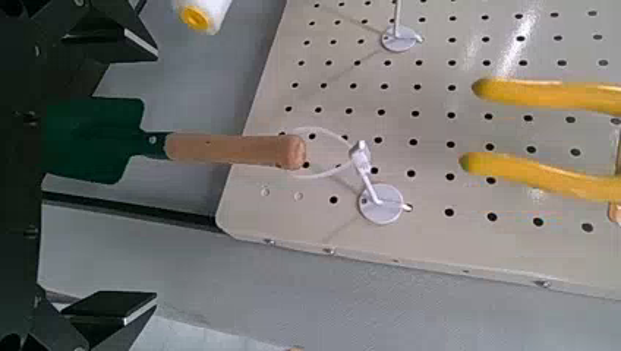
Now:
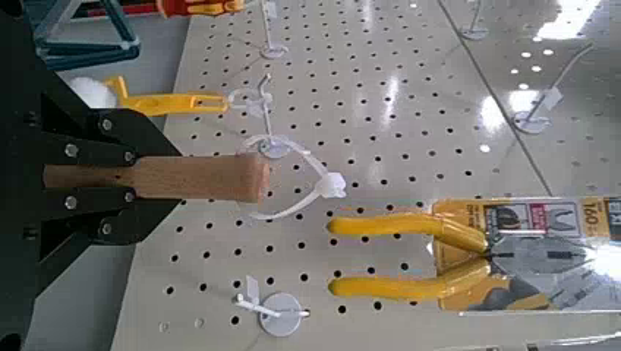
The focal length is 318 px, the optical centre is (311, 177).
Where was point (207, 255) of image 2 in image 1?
[312, 136]
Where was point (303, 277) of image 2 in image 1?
[410, 173]
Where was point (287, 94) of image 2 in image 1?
out of view
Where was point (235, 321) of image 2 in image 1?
[333, 200]
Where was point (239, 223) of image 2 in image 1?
[347, 111]
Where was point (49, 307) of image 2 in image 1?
[171, 165]
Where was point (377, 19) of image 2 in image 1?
out of view
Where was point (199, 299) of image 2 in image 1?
[301, 175]
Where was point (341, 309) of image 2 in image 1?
[449, 212]
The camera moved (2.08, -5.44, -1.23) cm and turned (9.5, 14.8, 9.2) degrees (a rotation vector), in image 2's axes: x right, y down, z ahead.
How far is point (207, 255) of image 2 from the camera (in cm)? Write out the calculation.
Same point in image 1: (312, 136)
Lens distortion: small
With the camera's turn undone = (312, 136) rotated by (-9.5, -14.8, -9.2) degrees = (226, 196)
Shift in y = 196 - 255 = -59 px
Pixels from centre = 196 - 177 = 19 px
Depth = (focal length * move down - pixels from centre * move ahead) / shift = (318 * (-5.44) - 19 * (-1.23)) / (-59) = (-1729.92 - (-23.37)) / (-59) = -1706.55 / (-59) = 28.9 cm
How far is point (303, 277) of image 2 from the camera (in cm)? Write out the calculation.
Same point in image 1: (410, 173)
Lens distortion: small
With the camera's turn undone = (410, 173) rotated by (-9.5, -14.8, -9.2) degrees = (328, 216)
Shift in y = 216 - 277 = -61 px
Pixels from centre = 216 - 177 = 39 px
Depth = (focal length * move down - pixels from centre * move ahead) / shift = (318 * (-5.44) - 39 * (-1.23)) / (-61) = (-1729.92 - (-47.97)) / (-61) = -1681.95 / (-61) = 27.6 cm
